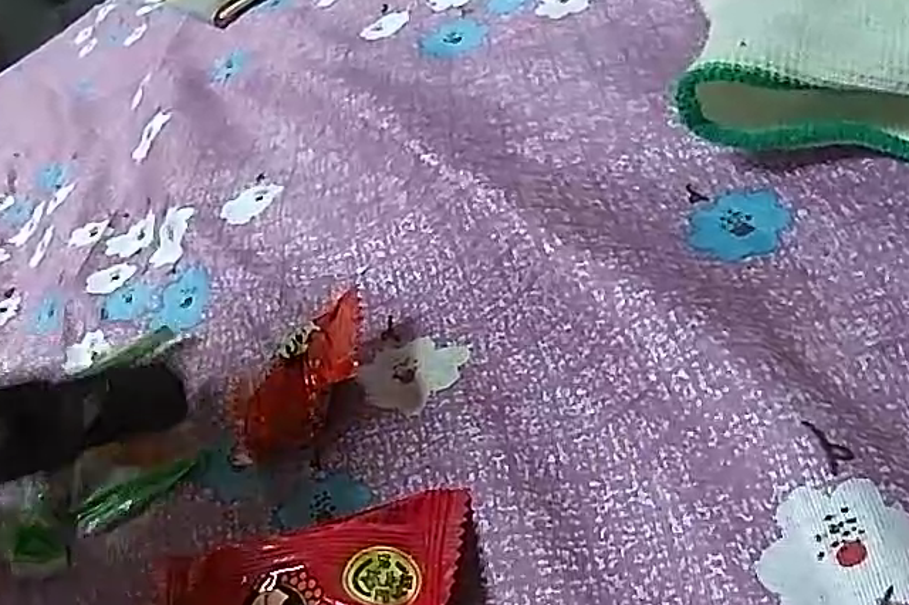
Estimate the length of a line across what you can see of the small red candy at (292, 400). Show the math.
Physical size ≈ 3.9 cm
Opposite edges: (242, 453), (362, 330)
Size in the image = √((362 - 242)² + (453 - 330)²) = 172 px
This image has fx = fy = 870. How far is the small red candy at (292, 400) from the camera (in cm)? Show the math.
Distance = focal length · physical size / size in the image = 870 · 3.9 / 172 = 19.7 cm
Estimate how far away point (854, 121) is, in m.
0.165
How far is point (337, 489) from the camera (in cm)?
17.8
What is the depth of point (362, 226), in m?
0.219
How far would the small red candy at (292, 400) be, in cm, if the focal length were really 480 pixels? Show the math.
Distance = focal length · physical size / size in the image = 480 · 3.9 / 172 = 10.9 cm
